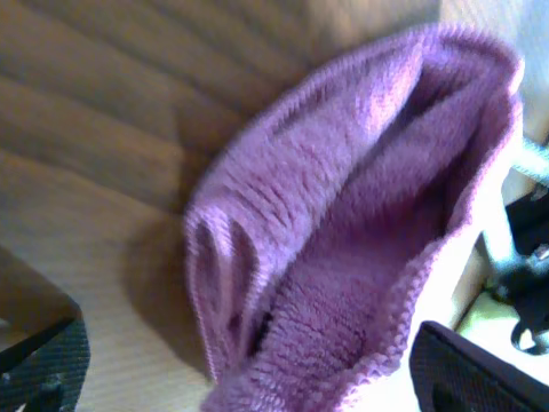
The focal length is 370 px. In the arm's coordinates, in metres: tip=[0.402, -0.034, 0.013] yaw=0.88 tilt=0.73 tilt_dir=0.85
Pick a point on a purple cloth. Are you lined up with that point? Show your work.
Purple cloth: pixel (334, 218)
Spot straight below the gripper: (200, 302)
Offset right in the image ~ 0.049 m
Offset up in the image ~ 0.015 m
Image right, in the arm's axes = (cos(yaw), sin(yaw)) = (cos(0.88), sin(0.88)) = (0.637, 0.771)
Image up, in the arm's axes = (-sin(yaw), cos(yaw)) = (-0.771, 0.637)
Move = offset right * image right + offset up * image up = 0.049 * (0.637, 0.771) + 0.015 * (-0.771, 0.637) = (0.020, 0.047) m
New position = tip + move = (0.402, -0.034) + (0.020, 0.047) = (0.422, 0.013) m
Distance to move = sqrt(0.020**2 + 0.047**2) = 0.051 m
Lined up (within 0.02 m)? 0.051 >= 0.02, so no
